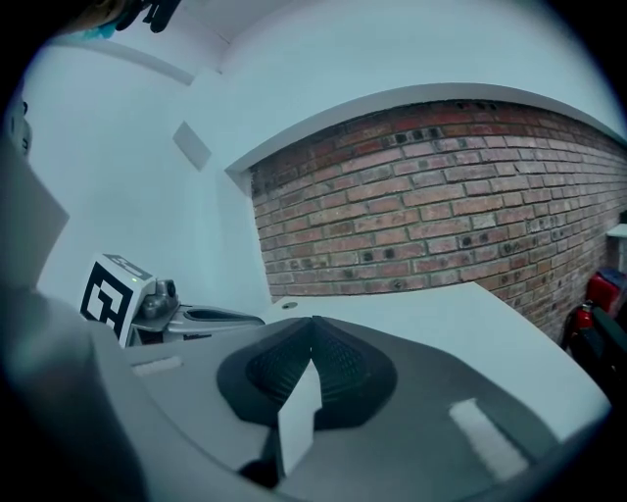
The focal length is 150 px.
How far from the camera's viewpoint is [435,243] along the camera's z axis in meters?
0.431

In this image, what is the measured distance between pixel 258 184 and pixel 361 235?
1.880ft

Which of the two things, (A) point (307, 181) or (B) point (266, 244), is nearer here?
(A) point (307, 181)

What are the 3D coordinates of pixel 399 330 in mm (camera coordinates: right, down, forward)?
(209, 200, 308)

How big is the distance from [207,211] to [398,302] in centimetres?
87.6

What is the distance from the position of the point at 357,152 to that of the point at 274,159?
39.5 centimetres

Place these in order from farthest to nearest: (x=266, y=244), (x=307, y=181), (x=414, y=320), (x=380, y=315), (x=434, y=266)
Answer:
(x=266, y=244)
(x=307, y=181)
(x=434, y=266)
(x=380, y=315)
(x=414, y=320)

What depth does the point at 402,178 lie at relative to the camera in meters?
0.452

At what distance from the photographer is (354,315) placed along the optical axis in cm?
43.7

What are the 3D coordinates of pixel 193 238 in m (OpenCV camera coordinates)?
(-0.569, -0.051, 0.584)

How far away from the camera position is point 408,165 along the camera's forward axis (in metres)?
0.435

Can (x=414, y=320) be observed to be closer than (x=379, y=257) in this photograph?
Yes

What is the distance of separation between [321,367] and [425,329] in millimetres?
339

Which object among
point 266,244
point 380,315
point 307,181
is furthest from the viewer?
point 266,244

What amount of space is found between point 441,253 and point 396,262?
167mm

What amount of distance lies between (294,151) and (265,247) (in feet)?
1.590

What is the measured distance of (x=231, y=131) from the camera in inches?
20.65

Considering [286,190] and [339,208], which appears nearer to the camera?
[339,208]

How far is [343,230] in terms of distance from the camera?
1.842 ft

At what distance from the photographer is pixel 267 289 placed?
75.1cm

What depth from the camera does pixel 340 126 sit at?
1.660ft

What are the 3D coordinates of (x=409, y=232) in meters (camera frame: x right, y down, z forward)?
(0.335, -0.058, 0.464)

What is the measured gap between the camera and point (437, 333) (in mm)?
248
